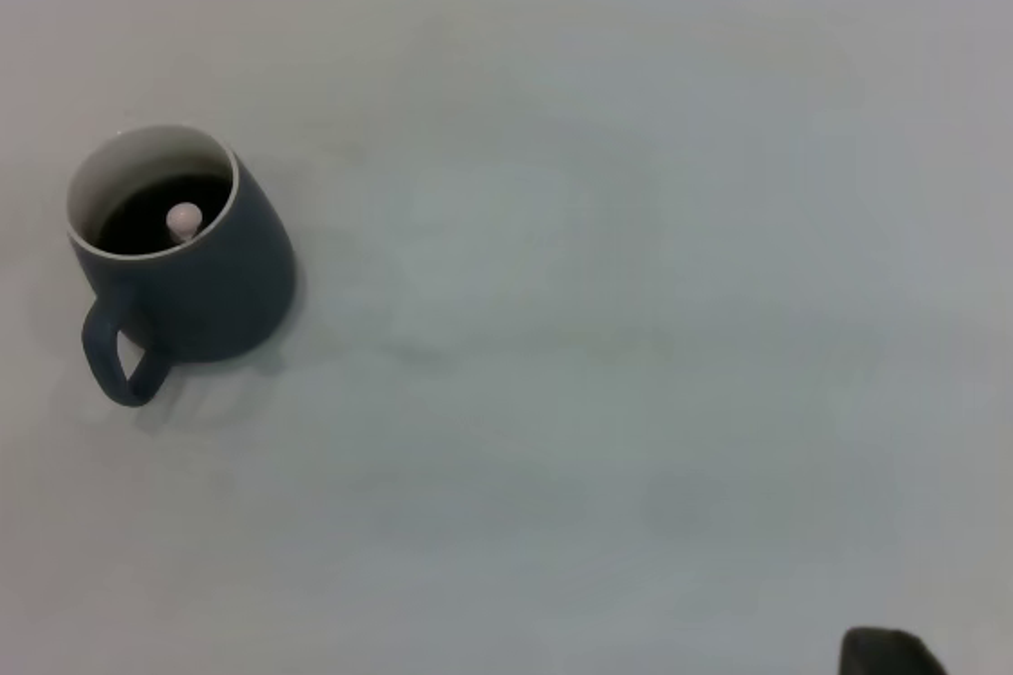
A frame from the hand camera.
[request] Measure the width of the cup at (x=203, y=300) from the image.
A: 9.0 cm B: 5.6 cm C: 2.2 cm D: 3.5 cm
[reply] A
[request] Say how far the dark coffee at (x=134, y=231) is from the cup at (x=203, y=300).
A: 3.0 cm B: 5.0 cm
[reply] B
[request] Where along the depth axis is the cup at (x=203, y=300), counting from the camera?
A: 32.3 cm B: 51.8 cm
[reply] B
